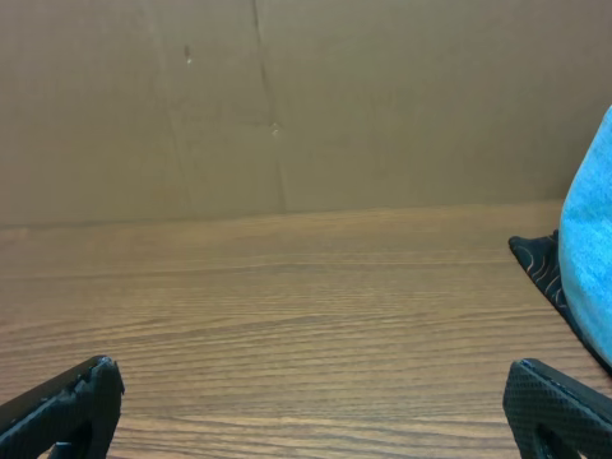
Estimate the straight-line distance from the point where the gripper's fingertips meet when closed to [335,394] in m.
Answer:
0.245

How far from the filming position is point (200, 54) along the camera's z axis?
0.552 metres

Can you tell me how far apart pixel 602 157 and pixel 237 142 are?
44.2 cm

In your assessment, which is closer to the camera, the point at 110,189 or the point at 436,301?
the point at 436,301

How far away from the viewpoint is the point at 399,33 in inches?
20.37

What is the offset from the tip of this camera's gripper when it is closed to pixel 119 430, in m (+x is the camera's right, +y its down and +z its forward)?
(-0.141, 0.116, 0.216)

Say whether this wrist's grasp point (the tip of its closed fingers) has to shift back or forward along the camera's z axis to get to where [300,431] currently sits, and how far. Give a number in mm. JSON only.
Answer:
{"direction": "forward", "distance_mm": 199}

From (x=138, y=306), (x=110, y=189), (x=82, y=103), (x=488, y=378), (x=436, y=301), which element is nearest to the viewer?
(x=488, y=378)

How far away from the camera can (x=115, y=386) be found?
9.4 centimetres

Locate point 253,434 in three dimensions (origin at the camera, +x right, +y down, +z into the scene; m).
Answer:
(-0.038, 0.146, 0.296)

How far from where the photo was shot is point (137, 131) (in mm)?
610

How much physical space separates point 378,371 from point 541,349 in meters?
0.136

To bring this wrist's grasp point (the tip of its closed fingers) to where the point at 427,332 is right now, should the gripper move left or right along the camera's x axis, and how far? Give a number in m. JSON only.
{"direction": "right", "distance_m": 0.109}

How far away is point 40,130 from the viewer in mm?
626

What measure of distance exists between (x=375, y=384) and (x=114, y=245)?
1.486ft

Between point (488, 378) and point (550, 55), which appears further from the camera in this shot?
point (550, 55)

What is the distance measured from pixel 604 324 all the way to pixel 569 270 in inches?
2.67

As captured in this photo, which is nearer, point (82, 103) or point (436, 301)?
point (436, 301)

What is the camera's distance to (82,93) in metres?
0.593

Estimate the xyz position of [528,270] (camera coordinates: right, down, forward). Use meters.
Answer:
(0.236, 0.044, 0.434)

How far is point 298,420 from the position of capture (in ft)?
0.993

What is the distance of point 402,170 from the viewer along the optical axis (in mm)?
597

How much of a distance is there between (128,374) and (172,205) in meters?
0.344

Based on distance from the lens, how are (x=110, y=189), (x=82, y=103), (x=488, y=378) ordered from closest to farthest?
(x=488, y=378)
(x=82, y=103)
(x=110, y=189)

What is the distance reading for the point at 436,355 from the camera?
34.5 cm

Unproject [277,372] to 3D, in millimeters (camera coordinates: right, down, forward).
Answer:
(-24, 120, 347)

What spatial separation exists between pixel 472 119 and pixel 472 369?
1.174ft
